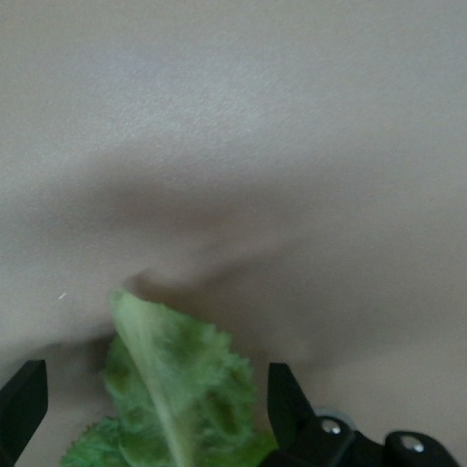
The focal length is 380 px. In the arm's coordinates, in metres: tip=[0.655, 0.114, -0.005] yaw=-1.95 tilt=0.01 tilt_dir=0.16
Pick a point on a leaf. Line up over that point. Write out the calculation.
Leaf: at (174, 390)
Going straight down, the gripper lands at: (161, 372)
Gap right in the image ≈ 0.006 m
Gap up in the image ≈ 0.001 m
Image right, in the arm's axes = (cos(yaw), sin(yaw)) = (cos(-1.95), sin(-1.95)) = (-0.370, -0.929)
Image up, in the arm's axes = (-sin(yaw), cos(yaw)) = (0.929, -0.370)
Move = gap right · image right + gap up · image up = 0.006 · (-0.370, -0.929) + 0.001 · (0.929, -0.370) = (-0.001, -0.006) m
New position = tip + move = (0.655, 0.114) + (-0.001, -0.006) = (0.654, 0.108) m
Distance to move = √((-0.001)² + (-0.006)²) = 0.006 m
Lined up before the move (within 0.02 m)? 0.006 < 0.02, so yes
